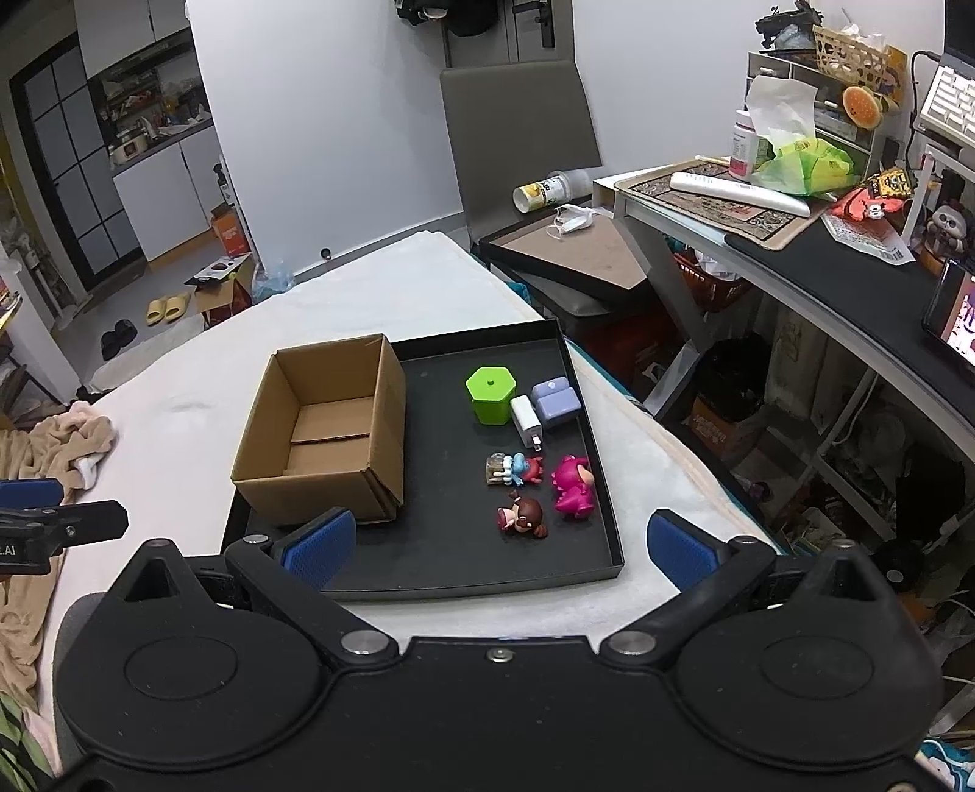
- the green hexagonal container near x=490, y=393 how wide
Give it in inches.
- Approximately 1.9 inches.
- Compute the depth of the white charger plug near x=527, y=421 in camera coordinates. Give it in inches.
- Approximately 19.3 inches.
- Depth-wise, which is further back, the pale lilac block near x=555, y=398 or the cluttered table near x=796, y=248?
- The pale lilac block.
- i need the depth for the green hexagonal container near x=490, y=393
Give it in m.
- Approximately 0.504 metres.
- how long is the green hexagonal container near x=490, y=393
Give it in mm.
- Approximately 69 millimetres.
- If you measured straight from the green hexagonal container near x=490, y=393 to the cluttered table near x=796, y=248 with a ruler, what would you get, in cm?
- Approximately 36.0 centimetres.
